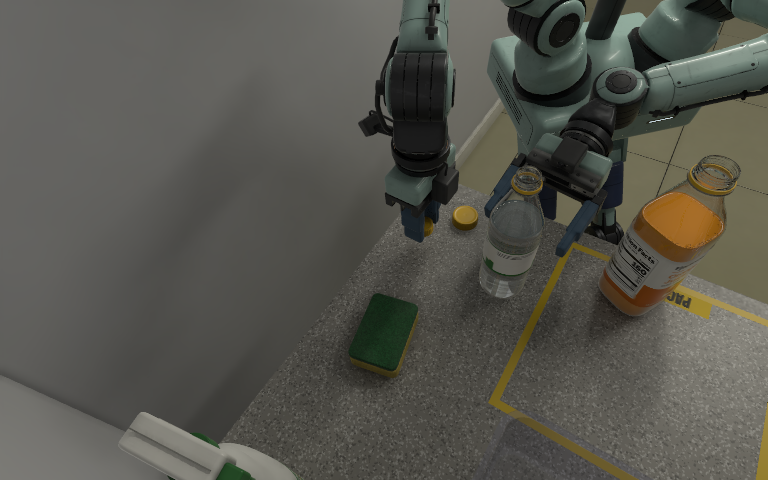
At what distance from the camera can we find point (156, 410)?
3.101 feet

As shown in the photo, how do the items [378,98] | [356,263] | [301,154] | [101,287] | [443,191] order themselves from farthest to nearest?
[356,263] → [301,154] → [101,287] → [443,191] → [378,98]

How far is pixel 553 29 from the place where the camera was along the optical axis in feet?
2.495

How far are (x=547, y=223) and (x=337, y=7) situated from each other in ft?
2.035

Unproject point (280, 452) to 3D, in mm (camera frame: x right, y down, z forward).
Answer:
(-121, 248, 515)

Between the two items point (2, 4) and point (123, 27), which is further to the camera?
point (123, 27)

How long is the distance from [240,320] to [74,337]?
39.8 centimetres

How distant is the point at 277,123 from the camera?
0.904 m

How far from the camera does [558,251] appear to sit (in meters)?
0.551

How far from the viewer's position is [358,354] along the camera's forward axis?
54.6cm

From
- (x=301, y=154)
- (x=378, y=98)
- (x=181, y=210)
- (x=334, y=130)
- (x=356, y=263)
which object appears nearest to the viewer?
(x=378, y=98)

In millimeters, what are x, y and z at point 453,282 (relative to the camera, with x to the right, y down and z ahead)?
(100, 61, 634)

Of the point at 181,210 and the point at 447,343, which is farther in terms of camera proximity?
the point at 181,210

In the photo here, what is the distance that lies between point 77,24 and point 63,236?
11.17 inches

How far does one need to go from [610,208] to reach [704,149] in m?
1.205

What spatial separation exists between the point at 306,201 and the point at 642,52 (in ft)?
2.637

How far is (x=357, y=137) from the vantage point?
1.192 meters

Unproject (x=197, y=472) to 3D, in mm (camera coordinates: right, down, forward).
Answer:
(-110, 137, 260)

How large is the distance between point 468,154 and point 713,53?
150.6cm

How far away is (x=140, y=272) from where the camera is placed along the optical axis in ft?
2.505

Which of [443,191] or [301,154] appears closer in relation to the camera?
[443,191]

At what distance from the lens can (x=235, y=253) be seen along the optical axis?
3.140ft

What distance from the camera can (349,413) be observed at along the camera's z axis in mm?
536
